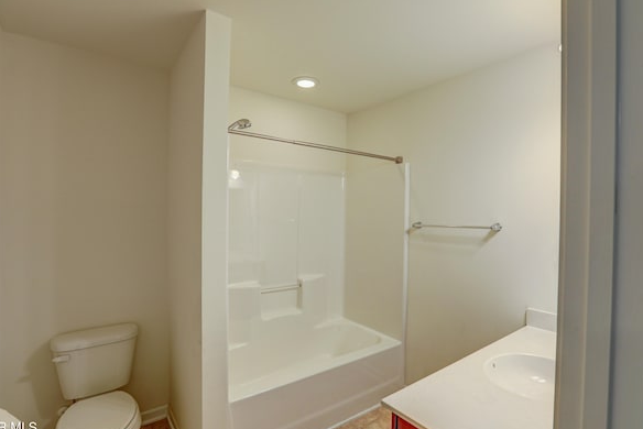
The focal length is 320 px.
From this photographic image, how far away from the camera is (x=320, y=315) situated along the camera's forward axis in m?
2.97

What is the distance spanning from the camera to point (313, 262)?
2969 mm

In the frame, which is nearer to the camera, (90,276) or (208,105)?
(208,105)

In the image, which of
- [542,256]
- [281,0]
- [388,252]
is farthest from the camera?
[388,252]

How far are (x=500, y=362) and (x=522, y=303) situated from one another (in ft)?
2.03

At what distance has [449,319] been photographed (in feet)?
7.37

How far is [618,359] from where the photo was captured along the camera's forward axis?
1.29ft

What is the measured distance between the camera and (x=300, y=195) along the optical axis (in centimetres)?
289

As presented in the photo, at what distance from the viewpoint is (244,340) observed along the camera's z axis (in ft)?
8.42

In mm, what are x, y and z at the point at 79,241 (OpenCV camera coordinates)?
(-1506, 168, 2059)

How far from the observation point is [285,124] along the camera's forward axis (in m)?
2.80

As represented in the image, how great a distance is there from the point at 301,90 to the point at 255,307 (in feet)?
5.84

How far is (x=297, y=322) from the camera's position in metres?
2.83

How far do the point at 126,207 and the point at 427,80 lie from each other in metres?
2.27

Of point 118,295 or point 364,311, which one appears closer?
point 118,295

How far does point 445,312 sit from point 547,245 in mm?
834

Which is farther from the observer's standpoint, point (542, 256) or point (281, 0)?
point (542, 256)

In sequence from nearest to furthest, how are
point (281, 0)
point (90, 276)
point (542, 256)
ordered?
point (281, 0), point (542, 256), point (90, 276)

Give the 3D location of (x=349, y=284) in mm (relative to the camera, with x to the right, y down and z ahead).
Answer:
(271, 668, 3070)

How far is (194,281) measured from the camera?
5.52ft

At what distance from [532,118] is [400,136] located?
99 centimetres

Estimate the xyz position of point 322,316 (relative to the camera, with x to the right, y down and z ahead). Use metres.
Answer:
(0.01, 0.94, 2.98)

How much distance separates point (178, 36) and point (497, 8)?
1.67 meters
